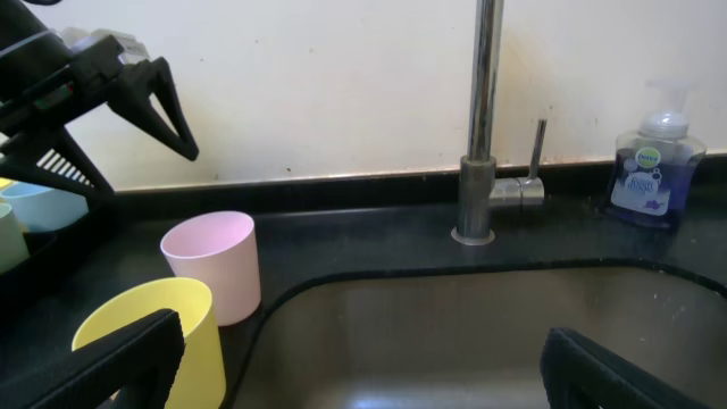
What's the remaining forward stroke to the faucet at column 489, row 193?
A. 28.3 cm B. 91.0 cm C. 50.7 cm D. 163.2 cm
A.
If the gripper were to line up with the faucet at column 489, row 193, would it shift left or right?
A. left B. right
B.
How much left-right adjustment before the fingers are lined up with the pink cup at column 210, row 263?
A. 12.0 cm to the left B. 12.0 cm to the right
A.
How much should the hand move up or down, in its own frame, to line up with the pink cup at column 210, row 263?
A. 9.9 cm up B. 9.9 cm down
B.
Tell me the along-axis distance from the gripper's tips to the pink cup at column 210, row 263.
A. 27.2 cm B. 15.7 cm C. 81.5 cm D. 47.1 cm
B.
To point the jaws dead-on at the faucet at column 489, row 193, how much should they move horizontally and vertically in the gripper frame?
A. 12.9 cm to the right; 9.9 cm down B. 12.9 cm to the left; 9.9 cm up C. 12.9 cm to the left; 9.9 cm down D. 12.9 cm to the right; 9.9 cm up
A.
